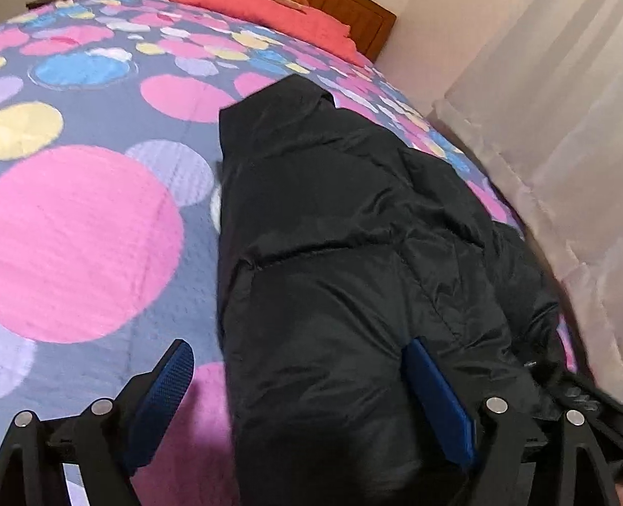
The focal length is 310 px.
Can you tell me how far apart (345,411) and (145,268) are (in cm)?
14.7

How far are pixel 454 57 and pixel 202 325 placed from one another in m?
1.348

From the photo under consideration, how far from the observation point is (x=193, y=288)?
184 mm

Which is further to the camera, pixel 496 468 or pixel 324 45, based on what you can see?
pixel 324 45

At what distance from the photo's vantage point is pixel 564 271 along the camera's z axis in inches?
21.03

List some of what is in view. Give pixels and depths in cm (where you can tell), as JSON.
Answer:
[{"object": "red pillow", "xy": [234, 4], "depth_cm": 89.3}, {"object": "black puffy jacket", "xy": [350, 250]}, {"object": "spotted bedspread", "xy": [70, 239], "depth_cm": 14.8}]

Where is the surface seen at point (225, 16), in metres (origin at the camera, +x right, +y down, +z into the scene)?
(-0.311, -0.894, 0.872)

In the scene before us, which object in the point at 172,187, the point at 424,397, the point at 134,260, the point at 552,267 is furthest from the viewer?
the point at 552,267

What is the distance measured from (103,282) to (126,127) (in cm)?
17.1

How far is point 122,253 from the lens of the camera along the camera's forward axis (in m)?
0.168

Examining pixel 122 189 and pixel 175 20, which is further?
pixel 175 20

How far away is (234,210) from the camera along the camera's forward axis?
17.5 centimetres

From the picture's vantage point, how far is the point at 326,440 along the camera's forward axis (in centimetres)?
8.4

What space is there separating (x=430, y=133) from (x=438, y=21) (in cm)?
79.7

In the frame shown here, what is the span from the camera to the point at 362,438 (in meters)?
0.083

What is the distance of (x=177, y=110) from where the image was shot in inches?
11.56

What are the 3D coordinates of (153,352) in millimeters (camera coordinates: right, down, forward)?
(-85, 53, 144)

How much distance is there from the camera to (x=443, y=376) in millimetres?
82
